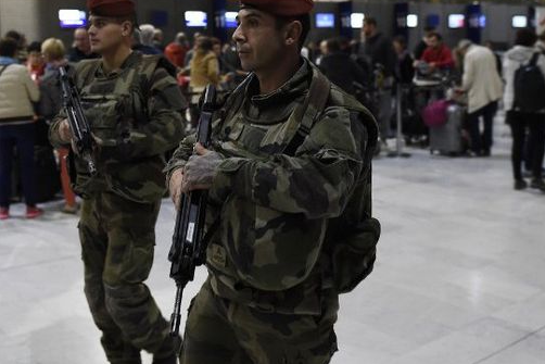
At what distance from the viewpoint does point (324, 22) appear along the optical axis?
2005 centimetres

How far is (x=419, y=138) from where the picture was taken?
10.8 m

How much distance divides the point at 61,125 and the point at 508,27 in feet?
71.7

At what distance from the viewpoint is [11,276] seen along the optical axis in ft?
16.0

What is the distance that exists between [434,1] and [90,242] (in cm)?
2368

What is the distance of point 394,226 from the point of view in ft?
20.0

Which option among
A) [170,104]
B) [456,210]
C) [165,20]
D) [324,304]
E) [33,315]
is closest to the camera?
[324,304]

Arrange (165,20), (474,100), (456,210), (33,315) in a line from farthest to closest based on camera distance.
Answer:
1. (165,20)
2. (474,100)
3. (456,210)
4. (33,315)

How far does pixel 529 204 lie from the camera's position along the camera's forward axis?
6847mm

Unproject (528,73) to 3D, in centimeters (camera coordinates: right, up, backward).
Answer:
(254, 108, -720)

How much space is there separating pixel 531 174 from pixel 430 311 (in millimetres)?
4452

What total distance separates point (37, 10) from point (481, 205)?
37.9 ft

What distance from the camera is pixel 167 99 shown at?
2.96 m

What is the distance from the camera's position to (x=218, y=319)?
6.27 ft

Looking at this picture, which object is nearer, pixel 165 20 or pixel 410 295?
pixel 410 295

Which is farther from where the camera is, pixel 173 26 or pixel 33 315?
pixel 173 26

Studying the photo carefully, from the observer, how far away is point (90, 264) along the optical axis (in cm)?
303

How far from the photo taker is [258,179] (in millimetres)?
1600

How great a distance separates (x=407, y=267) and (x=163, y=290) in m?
1.67

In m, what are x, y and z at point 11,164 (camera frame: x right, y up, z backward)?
(-2.42, 0.16, -6.71)

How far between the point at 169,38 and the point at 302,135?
53.7ft

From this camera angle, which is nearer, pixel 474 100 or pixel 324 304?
pixel 324 304

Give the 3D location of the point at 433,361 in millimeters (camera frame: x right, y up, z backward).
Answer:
(767, -853, -3440)
